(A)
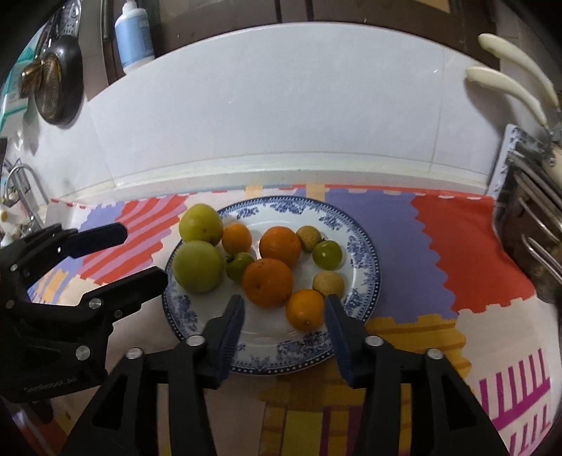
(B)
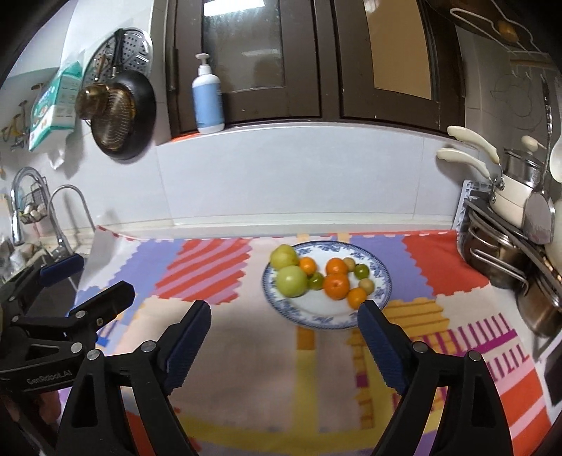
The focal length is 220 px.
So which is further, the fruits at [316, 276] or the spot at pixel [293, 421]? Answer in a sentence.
Looking at the fruits at [316, 276] and the spot at pixel [293, 421], the one further back is the fruits at [316, 276].
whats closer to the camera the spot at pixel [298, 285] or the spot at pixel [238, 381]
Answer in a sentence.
Of the spot at pixel [298, 285] and the spot at pixel [238, 381], the shallower in depth is the spot at pixel [238, 381].
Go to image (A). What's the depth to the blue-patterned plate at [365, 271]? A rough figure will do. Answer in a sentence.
The blue-patterned plate at [365, 271] lies at roughly 19 centimetres from the camera.
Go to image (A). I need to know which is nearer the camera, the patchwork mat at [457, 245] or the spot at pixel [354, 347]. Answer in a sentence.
Depth-wise, of the patchwork mat at [457, 245] and the spot at pixel [354, 347], the nearer is the spot at pixel [354, 347].
